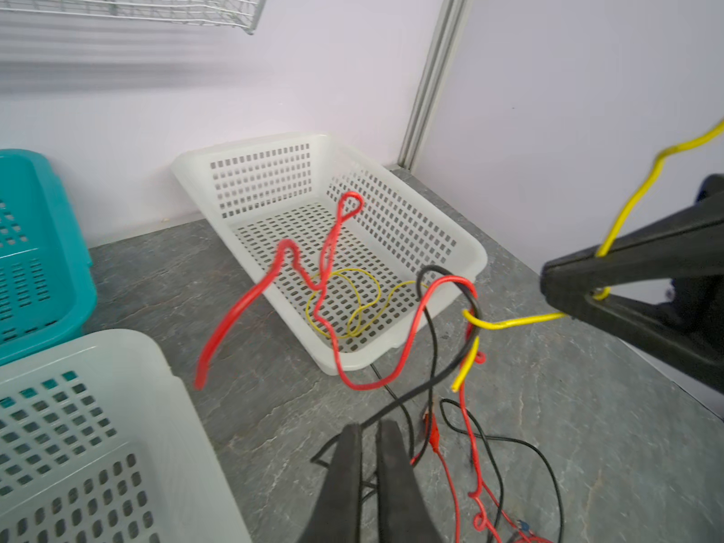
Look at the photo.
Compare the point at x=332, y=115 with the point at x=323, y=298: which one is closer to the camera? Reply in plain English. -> The nearer to the camera, of the point at x=332, y=115 and the point at x=323, y=298, is the point at x=323, y=298.
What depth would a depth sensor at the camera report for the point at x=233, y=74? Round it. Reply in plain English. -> The camera sees the point at x=233, y=74 at a depth of 17 in.
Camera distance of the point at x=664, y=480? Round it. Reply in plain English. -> From where the picture was taken, the point at x=664, y=480 is about 14 in away.
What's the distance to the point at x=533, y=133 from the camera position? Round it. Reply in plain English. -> The distance between the lens and the point at x=533, y=133 is 21 in.
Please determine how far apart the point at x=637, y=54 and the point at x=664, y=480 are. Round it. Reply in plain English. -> The direct distance between the point at x=637, y=54 and the point at x=664, y=480 works out to 20 in.
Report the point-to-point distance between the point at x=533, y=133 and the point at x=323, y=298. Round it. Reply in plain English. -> A straight line from the point at x=533, y=133 to the point at x=323, y=298 would be 18 in long.
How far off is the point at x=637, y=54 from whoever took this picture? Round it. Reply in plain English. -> The estimated depth of the point at x=637, y=54 from the camera is 16 in.
